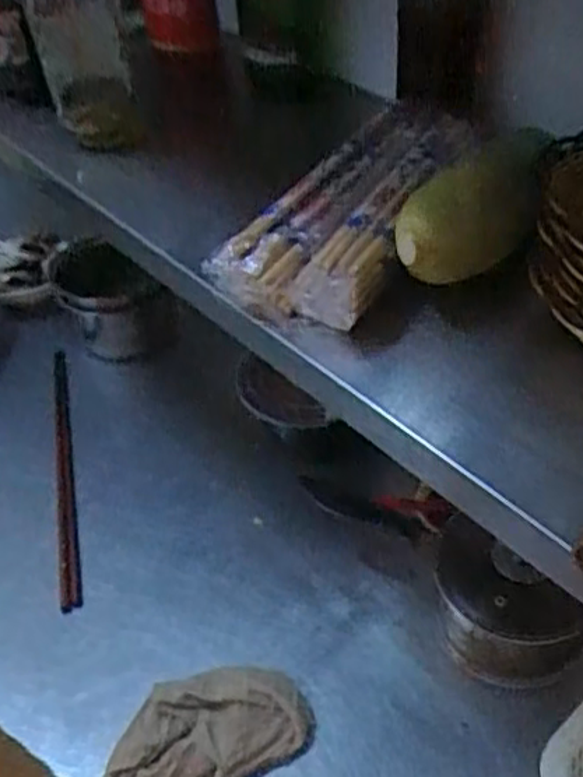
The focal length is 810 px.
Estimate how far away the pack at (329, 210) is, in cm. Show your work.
Edges: (244, 310), (467, 122)
Real size ~ 20.7 cm
Apparent size = sqrt((467 - 244)**2 + (310 - 122)**2) = 292 px
Distance from the camera = focal length * real size / apparent size = 810 * 20.7 / 292 = 57.4 cm
